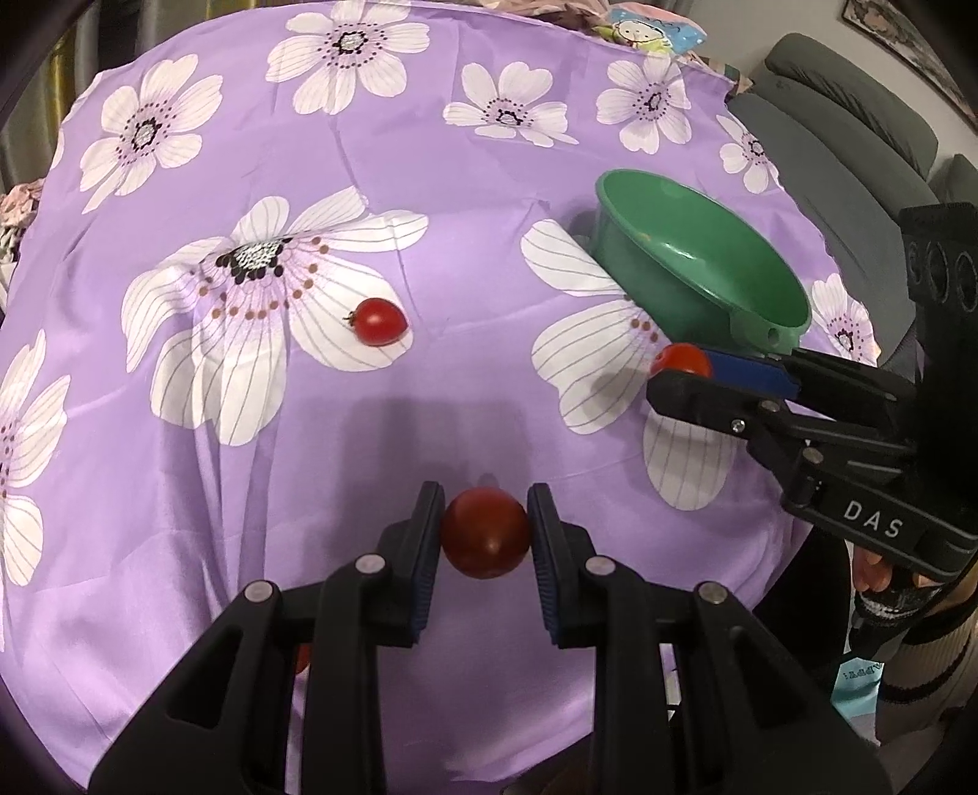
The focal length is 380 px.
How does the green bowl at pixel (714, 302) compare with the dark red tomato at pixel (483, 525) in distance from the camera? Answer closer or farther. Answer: farther
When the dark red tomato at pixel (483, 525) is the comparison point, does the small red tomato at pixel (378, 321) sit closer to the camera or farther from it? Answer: farther
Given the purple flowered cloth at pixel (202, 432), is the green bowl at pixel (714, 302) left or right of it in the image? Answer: right
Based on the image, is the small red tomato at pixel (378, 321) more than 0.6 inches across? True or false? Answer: True.
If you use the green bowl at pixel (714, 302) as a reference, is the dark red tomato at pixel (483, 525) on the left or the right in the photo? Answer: left
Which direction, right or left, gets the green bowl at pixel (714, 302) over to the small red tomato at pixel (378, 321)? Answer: left
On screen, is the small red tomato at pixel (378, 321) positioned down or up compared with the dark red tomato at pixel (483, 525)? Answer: up
